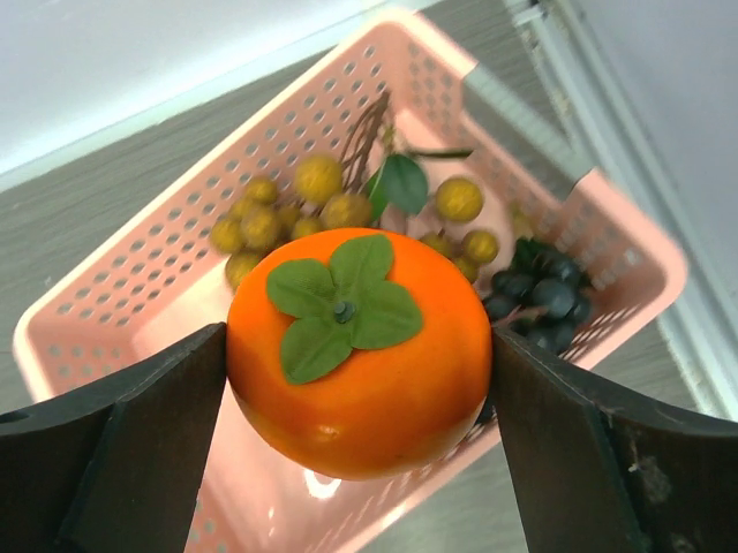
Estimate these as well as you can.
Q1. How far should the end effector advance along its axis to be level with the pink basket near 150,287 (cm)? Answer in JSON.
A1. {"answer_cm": 10.9}

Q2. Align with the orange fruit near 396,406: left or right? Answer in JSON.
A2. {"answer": "right"}

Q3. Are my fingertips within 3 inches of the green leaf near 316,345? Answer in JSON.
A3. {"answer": true}

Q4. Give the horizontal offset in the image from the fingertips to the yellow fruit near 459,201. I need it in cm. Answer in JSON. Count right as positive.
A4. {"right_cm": 5.3}

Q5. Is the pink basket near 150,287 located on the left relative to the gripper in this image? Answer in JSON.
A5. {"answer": true}

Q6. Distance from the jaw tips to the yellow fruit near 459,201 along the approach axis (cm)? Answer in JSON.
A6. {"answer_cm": 10.4}

